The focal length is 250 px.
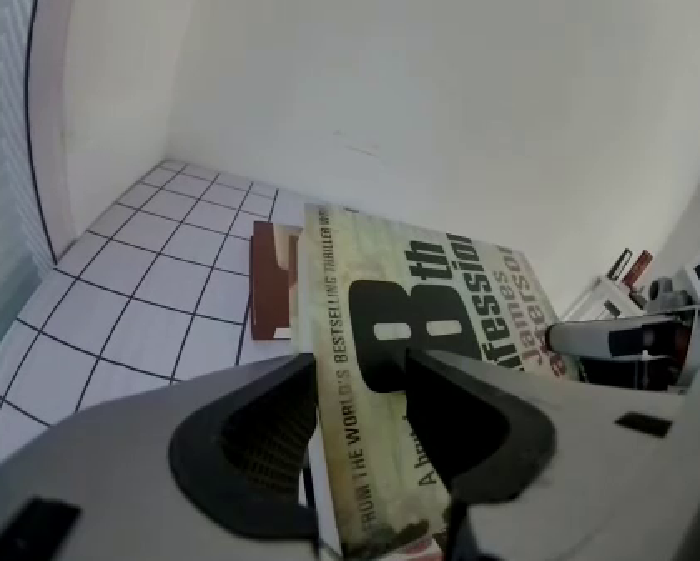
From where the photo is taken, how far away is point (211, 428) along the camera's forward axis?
0.051m

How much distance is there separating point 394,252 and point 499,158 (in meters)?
0.545

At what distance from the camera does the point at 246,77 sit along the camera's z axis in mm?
316

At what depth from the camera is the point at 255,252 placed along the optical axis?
0.911 ft

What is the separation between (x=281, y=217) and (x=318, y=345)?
13.28 inches

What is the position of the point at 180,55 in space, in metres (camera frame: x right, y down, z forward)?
(-0.287, -0.355, 0.264)

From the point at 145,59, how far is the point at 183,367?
379 millimetres

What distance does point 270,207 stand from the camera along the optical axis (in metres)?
0.406

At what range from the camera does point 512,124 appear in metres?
0.427

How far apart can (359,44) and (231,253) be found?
392mm

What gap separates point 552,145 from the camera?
472mm

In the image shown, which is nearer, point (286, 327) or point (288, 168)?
point (286, 327)

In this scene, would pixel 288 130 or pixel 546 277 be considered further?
pixel 546 277

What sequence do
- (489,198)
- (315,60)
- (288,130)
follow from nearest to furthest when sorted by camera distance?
(315,60)
(288,130)
(489,198)

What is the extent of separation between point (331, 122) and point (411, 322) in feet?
1.352

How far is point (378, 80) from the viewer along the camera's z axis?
13.78 inches

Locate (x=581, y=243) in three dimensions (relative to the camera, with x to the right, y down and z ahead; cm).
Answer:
(90.5, -10.6, 76.9)

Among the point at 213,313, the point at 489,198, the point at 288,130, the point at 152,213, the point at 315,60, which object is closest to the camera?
the point at 213,313

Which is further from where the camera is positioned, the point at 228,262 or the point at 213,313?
the point at 228,262

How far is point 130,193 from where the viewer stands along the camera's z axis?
285 mm

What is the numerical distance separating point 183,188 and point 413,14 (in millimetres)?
488

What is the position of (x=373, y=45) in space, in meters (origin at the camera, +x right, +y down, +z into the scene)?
(0.038, -0.386, 0.305)

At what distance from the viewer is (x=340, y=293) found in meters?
0.115
